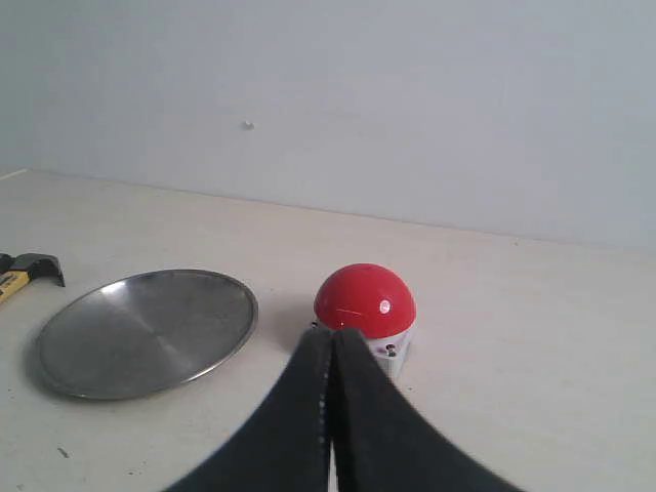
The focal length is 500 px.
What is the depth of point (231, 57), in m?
0.730
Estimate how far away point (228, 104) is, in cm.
76.5
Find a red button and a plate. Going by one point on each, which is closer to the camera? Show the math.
Red button: at (363, 299), depth ≈ 42.8 cm
Plate: at (144, 329), depth ≈ 50.3 cm
Compare the depths: 42.8 < 50.3
Closer: red button
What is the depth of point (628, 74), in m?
0.563
